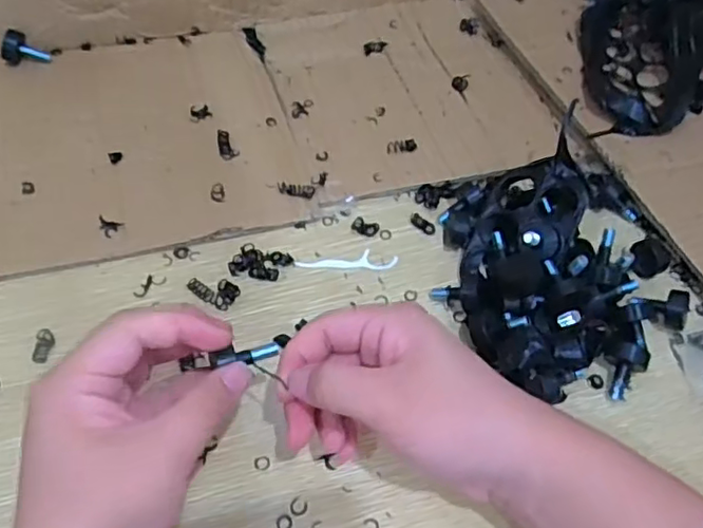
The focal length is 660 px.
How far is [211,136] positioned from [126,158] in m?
0.064

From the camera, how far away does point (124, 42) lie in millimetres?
562

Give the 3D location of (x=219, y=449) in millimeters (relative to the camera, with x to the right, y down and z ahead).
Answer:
(-71, 99, 354)

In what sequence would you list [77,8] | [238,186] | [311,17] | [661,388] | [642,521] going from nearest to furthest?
1. [642,521]
2. [661,388]
3. [238,186]
4. [77,8]
5. [311,17]

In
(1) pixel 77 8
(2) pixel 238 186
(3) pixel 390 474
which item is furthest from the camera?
(1) pixel 77 8

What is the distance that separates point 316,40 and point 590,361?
0.365m

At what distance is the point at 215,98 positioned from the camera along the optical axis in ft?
1.710

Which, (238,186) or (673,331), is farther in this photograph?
(238,186)

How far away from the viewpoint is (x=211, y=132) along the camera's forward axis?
497 mm

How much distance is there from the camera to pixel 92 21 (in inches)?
21.44

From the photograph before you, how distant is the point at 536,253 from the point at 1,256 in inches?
13.35

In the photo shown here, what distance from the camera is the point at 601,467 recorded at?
0.284m

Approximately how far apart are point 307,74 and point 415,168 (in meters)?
0.143

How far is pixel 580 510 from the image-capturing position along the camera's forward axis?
11.06 inches

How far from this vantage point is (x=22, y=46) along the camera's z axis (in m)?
0.524

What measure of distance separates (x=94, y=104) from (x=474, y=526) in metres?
0.405

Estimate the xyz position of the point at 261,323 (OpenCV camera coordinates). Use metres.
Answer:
(-0.055, 0.036, 0.402)

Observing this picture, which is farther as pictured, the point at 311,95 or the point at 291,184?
the point at 311,95

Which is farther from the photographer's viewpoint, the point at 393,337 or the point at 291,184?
the point at 291,184

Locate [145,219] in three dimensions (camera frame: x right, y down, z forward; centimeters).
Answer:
(-13.9, -3.0, 44.4)

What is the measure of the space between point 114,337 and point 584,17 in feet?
1.726

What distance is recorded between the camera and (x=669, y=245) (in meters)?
0.452

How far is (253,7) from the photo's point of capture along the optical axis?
1.894 ft
